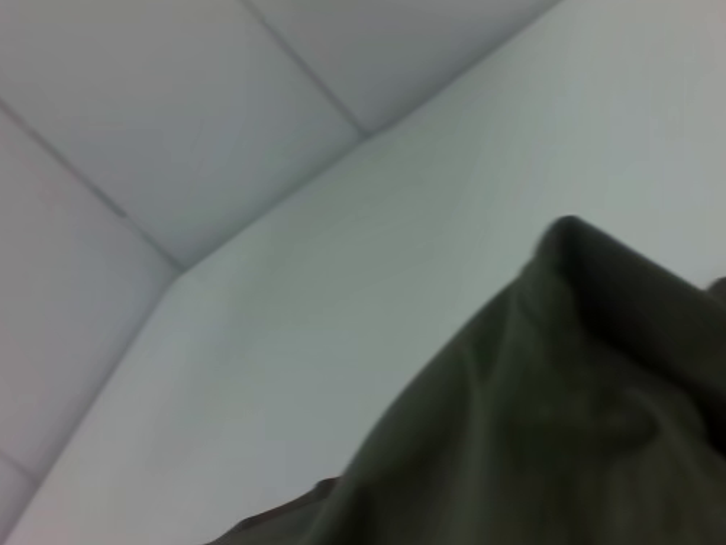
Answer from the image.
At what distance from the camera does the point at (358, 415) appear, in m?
0.539 meters

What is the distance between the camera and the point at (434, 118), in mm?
895 millimeters

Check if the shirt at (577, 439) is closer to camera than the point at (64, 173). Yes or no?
yes

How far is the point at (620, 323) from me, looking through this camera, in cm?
30.7 centimeters

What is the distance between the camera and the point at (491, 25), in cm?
90.2 centimeters

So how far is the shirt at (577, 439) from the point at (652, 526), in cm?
3.5 centimeters

